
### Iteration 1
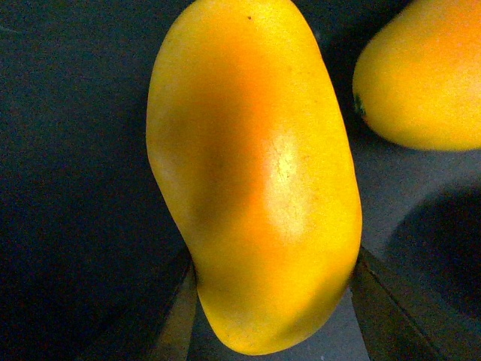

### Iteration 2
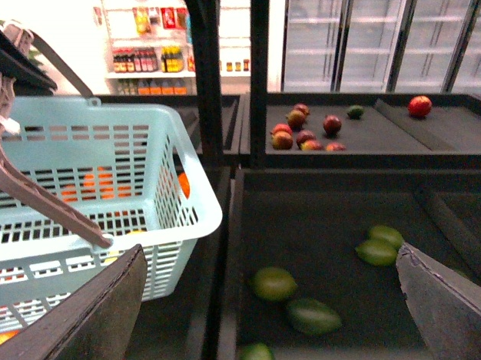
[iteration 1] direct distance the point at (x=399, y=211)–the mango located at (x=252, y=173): 0.111m
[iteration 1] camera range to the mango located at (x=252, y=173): 0.070m
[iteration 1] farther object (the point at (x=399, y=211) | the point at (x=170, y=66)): the point at (x=399, y=211)
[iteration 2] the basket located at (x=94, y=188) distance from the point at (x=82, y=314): 0.506m
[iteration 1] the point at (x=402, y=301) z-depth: 0.070m
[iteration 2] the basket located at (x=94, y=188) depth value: 0.524m
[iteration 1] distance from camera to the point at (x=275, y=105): 0.069m
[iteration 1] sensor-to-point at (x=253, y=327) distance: 0.084m
